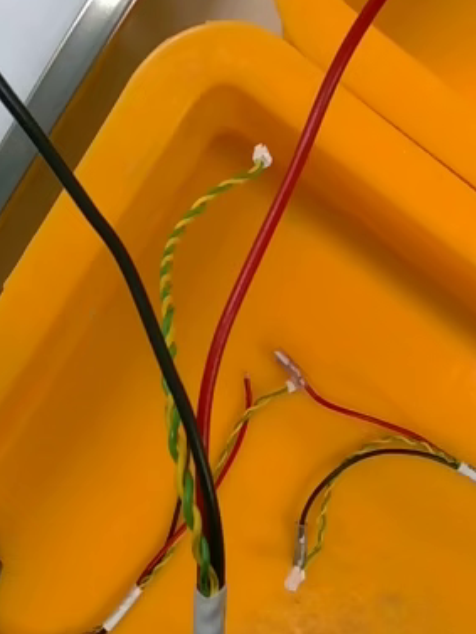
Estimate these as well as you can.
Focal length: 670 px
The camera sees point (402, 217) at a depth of 18.2 cm.
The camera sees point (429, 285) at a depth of 24.5 cm.
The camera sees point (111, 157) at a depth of 17.4 cm.
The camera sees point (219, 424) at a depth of 25.4 cm.
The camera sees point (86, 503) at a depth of 26.2 cm.
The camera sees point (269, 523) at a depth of 26.2 cm.
